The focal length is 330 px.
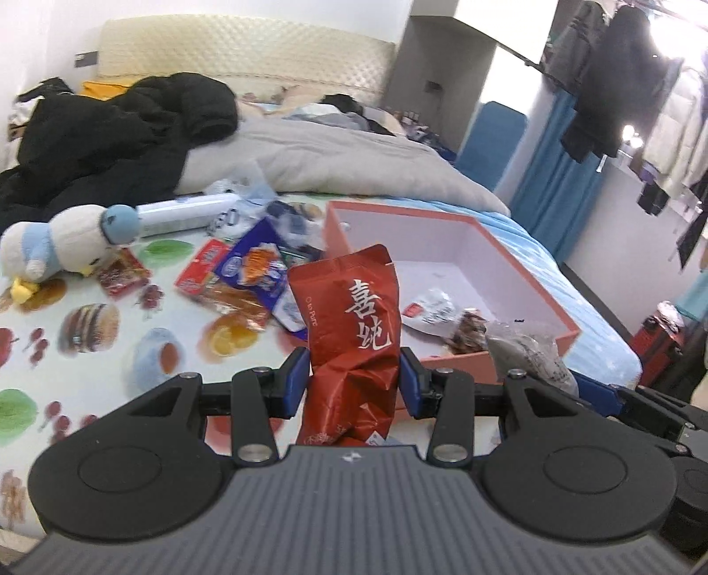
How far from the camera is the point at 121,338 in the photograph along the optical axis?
0.35m

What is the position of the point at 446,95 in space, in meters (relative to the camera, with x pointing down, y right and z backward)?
(-1.215, 0.614, -1.916)

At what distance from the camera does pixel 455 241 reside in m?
0.65

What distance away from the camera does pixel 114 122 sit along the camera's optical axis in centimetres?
50.8

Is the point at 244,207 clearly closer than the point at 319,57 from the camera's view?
Yes

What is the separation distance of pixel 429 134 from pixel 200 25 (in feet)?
5.23

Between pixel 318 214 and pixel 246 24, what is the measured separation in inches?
59.46

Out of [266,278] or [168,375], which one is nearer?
[168,375]

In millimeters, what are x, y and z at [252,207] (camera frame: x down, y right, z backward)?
(-119, -171, -533)

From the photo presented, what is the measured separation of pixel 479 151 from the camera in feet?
5.79

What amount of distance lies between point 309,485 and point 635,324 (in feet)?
8.02

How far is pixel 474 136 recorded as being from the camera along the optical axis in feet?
5.84

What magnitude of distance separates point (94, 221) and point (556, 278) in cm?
101.9

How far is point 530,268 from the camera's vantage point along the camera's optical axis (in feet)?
2.58

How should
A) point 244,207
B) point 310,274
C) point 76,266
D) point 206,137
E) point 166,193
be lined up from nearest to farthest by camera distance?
point 310,274
point 76,266
point 244,207
point 166,193
point 206,137

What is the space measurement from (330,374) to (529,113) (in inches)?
94.63

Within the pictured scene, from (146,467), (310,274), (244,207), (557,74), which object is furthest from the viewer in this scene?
(557,74)

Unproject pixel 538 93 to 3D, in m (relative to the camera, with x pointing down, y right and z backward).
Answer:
(-1.255, 1.253, -1.743)

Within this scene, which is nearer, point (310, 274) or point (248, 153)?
point (310, 274)

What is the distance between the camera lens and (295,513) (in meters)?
0.04

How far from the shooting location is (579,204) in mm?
1865

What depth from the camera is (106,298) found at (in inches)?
15.33

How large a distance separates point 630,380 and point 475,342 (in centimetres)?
48.0
